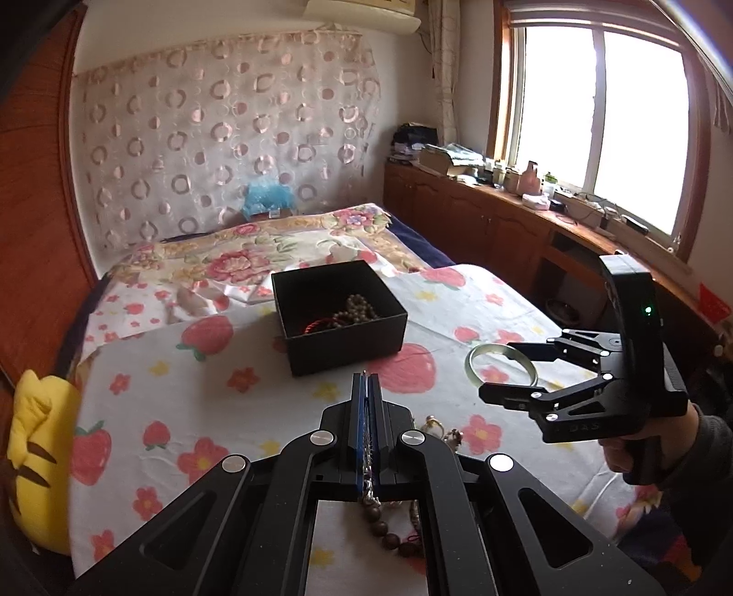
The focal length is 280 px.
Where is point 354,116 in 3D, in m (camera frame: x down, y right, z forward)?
(-1.474, -0.087, 1.761)

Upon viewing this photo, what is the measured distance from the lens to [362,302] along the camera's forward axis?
36.6cm

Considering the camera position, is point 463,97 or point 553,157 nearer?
point 553,157

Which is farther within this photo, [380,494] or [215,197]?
[215,197]

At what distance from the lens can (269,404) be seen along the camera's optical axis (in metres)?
0.256

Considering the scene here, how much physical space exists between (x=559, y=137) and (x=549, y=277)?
988mm

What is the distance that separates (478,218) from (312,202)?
1249 millimetres

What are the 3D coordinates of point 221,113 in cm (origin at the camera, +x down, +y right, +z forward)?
(-133.3, -97.5, 136.3)

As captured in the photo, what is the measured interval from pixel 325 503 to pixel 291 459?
0.162m

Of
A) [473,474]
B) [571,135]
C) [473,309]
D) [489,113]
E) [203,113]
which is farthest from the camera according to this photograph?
[489,113]

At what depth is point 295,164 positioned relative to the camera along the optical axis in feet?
6.046

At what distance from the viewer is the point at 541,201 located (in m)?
1.182

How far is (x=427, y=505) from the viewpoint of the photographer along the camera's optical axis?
5.8 centimetres

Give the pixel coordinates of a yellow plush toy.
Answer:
[41,458]

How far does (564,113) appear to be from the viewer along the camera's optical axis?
1.133 m

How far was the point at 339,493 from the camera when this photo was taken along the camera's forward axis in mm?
66

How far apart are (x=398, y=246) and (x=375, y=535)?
115.6cm

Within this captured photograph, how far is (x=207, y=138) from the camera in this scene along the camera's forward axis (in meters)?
1.416

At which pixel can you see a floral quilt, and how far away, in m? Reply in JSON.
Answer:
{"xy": [257, 256], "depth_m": 1.101}
